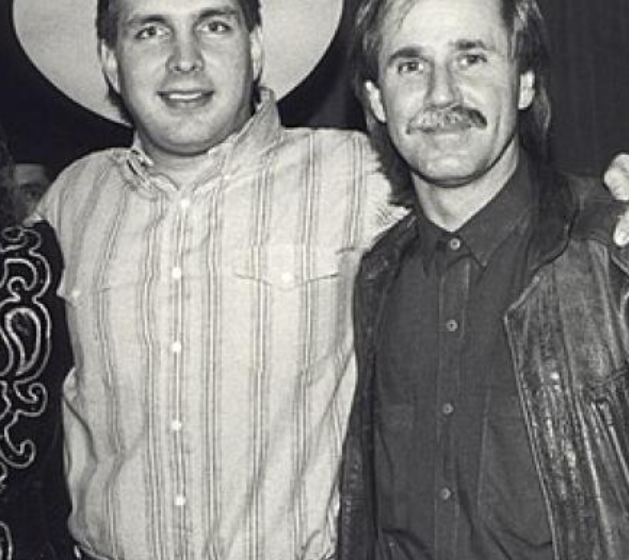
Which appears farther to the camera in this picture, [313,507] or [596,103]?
[596,103]

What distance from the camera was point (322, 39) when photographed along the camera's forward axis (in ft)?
7.16

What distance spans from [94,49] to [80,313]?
396 mm

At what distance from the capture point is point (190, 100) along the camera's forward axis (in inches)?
77.1

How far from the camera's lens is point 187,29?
1.97m

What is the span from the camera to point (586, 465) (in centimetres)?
165

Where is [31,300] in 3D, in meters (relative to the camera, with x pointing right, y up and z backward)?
(-0.40, -0.03, -2.08)

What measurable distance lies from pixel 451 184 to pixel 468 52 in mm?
157

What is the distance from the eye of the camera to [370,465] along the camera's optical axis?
1.83 m

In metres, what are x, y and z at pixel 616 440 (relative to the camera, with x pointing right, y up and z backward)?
(0.33, -0.18, -1.65)

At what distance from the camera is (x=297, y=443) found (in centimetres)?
194

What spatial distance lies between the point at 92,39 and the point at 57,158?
0.18 metres

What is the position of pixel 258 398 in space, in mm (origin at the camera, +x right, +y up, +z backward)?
(-74, -157, -1943)

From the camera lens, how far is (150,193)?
6.62ft

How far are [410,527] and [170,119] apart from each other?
63 cm

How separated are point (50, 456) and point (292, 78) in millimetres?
650

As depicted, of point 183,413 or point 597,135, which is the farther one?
point 597,135

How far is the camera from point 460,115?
174 cm

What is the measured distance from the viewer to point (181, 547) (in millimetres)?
1920

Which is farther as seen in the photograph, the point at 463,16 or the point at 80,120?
the point at 80,120

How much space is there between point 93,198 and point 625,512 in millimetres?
874
